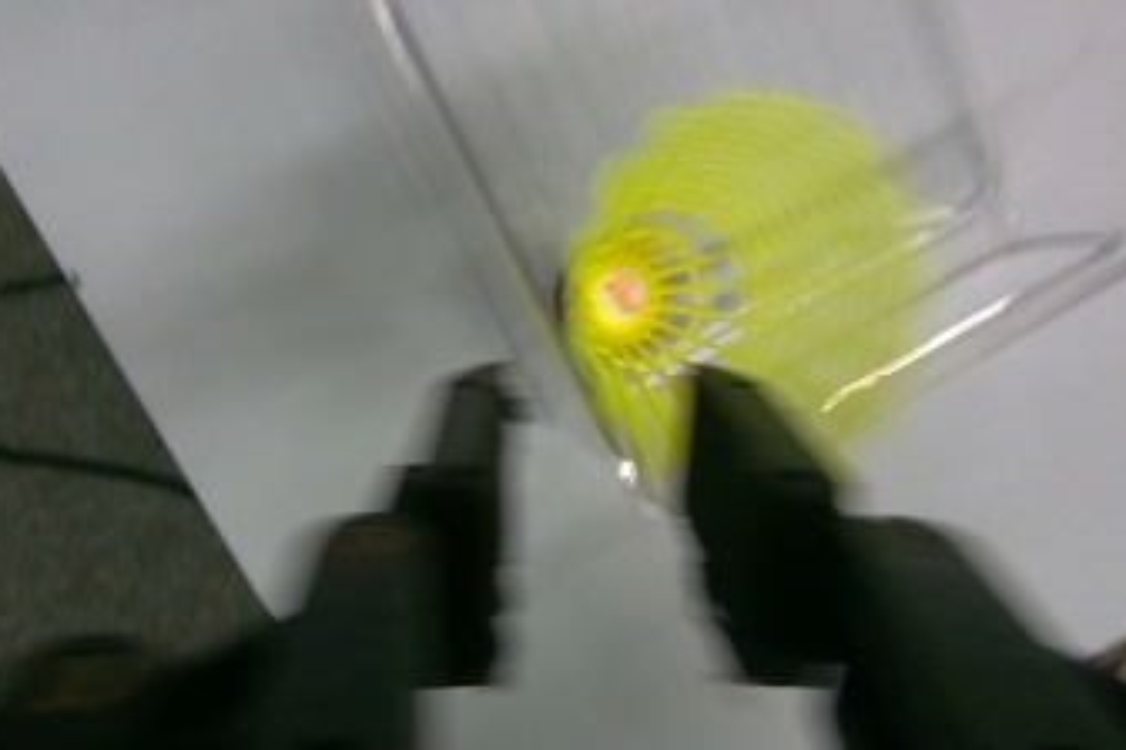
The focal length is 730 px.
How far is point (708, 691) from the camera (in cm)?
23.6
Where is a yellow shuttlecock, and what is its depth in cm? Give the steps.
Pixel: (745, 272)
Endpoints: (563, 326), (907, 235)
Apparent span = sqrt((907 - 563)^2 + (326 - 235)^2) = 356 px
Real span ≈ 10.7 cm
Depth = focal length * real span / apparent span = 730 * 10.7 / 356 = 21.9 cm
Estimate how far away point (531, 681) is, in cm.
22.2
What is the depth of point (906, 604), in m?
0.063
